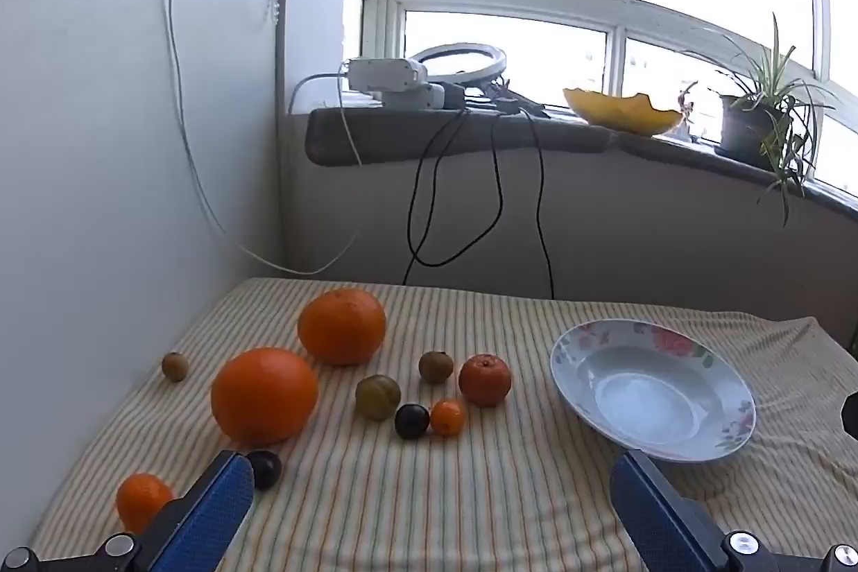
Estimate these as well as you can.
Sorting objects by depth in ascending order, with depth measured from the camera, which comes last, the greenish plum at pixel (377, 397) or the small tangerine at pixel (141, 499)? The greenish plum
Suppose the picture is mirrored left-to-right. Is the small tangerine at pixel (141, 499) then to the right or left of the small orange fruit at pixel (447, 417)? Right
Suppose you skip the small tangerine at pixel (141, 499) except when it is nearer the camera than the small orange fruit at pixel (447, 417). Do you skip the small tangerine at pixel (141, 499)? No
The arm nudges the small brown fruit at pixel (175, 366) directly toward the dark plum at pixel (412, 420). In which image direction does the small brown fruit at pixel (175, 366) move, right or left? Right
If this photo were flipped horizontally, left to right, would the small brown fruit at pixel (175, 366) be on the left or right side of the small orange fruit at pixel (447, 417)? Right
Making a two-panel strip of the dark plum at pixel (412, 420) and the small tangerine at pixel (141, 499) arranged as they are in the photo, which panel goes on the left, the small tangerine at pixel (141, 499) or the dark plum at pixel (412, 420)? The small tangerine
